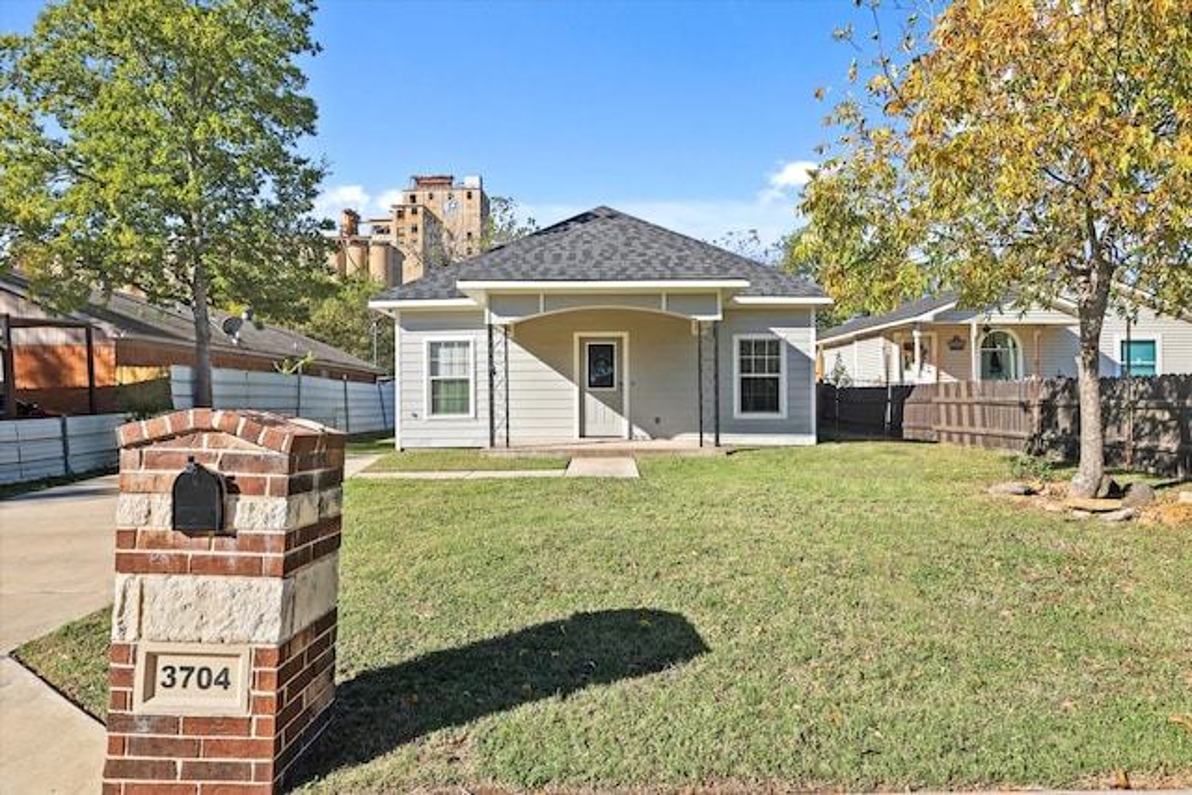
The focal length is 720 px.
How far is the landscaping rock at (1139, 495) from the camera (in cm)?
747.7
